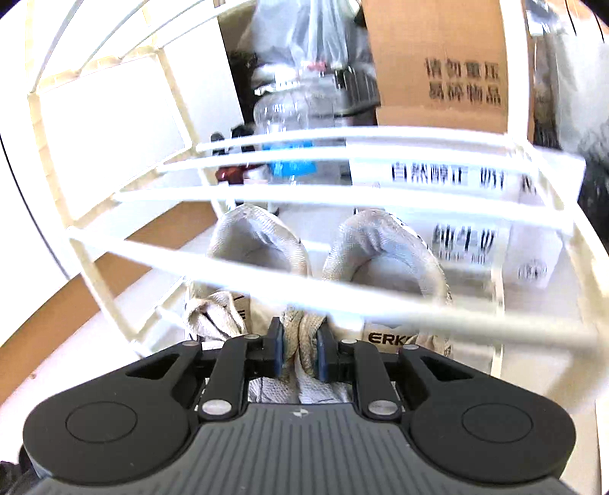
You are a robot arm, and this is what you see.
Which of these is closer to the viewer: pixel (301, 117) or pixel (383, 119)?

pixel (383, 119)

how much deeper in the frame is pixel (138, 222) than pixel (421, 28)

0.181 metres

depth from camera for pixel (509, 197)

0.232 metres

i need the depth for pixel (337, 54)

0.515 metres

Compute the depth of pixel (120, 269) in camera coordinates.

0.476 metres

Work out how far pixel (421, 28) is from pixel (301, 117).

0.287 metres

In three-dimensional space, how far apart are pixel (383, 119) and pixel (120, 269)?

0.560 metres

